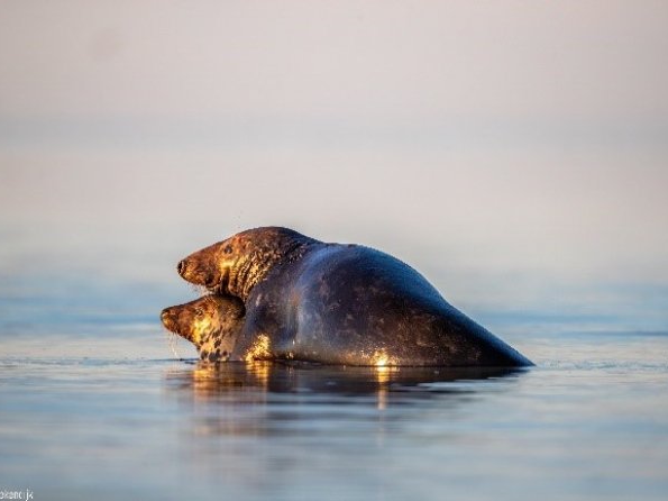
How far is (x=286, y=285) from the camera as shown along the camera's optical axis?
62.6 ft

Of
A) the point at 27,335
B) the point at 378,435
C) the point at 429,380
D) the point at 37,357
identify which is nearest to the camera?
the point at 378,435

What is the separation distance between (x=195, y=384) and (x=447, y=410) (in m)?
3.27

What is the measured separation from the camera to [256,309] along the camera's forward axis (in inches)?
755

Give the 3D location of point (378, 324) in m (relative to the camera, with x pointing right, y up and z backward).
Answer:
(0.41, -0.67, -17.47)

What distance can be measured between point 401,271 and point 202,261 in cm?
338

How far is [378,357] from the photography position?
56.7 ft

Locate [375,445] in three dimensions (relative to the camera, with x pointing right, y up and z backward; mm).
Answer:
(245, -1148, -11243)

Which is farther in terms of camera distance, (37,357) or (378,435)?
(37,357)

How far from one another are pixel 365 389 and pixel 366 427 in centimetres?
269

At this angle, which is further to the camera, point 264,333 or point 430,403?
point 264,333

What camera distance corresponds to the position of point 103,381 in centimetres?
1579

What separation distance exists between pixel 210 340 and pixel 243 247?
112 cm

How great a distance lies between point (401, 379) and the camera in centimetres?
1574

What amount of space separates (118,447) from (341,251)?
26.1 ft

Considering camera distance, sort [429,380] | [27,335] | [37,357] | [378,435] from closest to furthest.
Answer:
[378,435] < [429,380] < [37,357] < [27,335]

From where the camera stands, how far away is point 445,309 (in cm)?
1767

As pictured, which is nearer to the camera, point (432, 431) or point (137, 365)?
point (432, 431)

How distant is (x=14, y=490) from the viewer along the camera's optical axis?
9.78 meters

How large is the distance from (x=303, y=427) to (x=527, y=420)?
1.52 metres

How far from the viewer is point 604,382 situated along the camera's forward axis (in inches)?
612

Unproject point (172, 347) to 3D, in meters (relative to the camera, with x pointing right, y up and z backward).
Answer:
(-1.78, -1.07, -20.93)

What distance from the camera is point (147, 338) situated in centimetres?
2193
